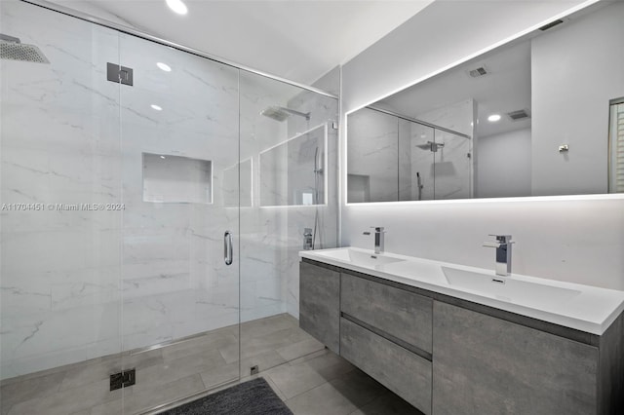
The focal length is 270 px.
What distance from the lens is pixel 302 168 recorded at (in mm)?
2361

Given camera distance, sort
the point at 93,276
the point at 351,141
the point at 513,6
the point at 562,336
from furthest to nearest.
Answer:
the point at 351,141 → the point at 93,276 → the point at 513,6 → the point at 562,336

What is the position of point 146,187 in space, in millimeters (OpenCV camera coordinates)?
(-1219, -147, 1961)

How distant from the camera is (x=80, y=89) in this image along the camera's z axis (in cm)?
174

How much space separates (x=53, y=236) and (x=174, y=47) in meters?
1.47

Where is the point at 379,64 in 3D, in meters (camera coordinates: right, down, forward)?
(0.54, -1.15, 2.13)

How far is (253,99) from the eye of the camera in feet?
6.80

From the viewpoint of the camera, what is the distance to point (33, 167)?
5.58 feet

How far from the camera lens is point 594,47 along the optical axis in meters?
1.12

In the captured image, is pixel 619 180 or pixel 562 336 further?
pixel 619 180

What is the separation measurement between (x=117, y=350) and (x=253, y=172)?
1502mm

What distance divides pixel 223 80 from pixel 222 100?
15cm

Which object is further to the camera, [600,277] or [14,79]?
[14,79]

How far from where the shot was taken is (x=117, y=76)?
164cm

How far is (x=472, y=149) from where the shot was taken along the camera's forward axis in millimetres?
1535

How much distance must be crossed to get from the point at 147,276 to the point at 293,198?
4.06 feet

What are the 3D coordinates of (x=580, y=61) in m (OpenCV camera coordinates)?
(1.16, -0.63, 1.14)

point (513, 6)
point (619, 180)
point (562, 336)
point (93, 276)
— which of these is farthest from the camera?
point (93, 276)

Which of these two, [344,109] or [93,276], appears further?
[344,109]

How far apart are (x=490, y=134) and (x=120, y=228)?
2.38 meters

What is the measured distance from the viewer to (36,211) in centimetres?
167

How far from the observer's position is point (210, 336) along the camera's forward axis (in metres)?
2.02

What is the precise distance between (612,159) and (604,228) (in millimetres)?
284
